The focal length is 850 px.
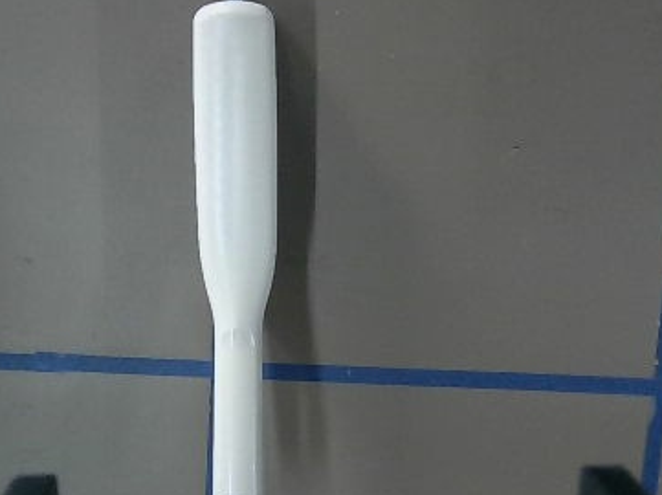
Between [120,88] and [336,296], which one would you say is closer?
[120,88]

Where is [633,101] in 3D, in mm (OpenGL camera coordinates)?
(160, 78, -464)

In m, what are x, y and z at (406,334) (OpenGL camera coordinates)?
(0.041, -0.048, -0.481)

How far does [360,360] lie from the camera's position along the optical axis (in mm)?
482

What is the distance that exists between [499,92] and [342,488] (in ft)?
0.78

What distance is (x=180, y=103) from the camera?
44.3cm

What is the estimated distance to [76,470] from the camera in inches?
18.98

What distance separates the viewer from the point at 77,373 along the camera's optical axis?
0.47m

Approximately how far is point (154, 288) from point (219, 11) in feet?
0.53

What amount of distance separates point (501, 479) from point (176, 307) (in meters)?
0.21

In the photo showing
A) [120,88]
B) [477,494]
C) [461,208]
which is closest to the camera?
[120,88]

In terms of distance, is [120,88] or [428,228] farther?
[428,228]

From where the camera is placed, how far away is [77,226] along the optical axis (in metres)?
0.45

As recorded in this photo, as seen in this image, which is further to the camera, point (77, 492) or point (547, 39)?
point (77, 492)

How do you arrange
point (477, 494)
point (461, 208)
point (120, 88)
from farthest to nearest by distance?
point (477, 494)
point (461, 208)
point (120, 88)

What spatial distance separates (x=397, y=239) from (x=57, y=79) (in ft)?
0.66

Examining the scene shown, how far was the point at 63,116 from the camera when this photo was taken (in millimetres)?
440

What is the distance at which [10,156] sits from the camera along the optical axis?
1.451 feet

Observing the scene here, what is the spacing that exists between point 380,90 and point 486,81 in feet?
0.18

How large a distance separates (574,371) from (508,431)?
0.163 feet

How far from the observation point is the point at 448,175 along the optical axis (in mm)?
464

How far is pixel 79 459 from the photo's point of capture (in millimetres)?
481

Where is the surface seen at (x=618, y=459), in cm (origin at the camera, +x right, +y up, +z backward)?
(16.0, -11.8, -50.6)
